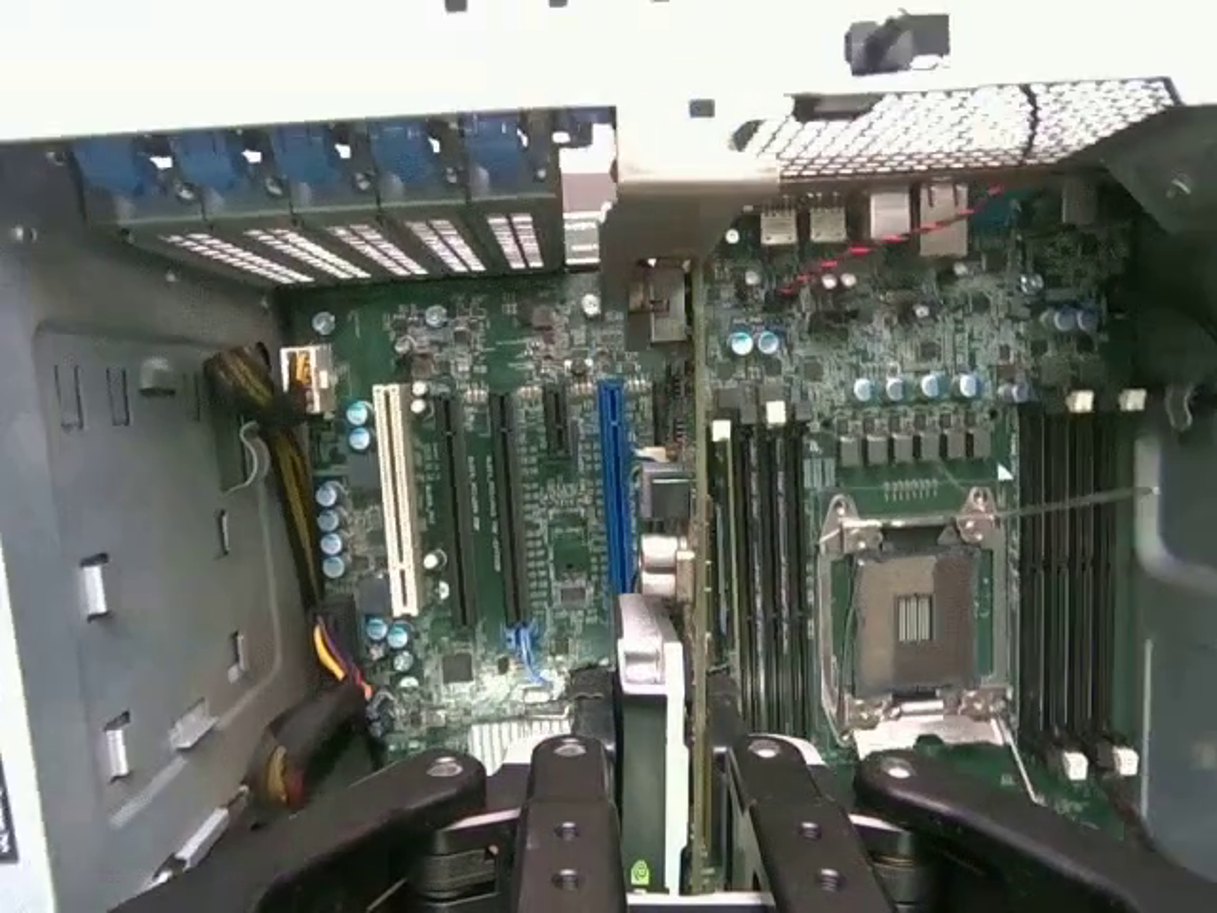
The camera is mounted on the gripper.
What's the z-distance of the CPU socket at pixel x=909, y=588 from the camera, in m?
0.294 m

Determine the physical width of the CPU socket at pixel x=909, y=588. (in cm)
7.8 cm

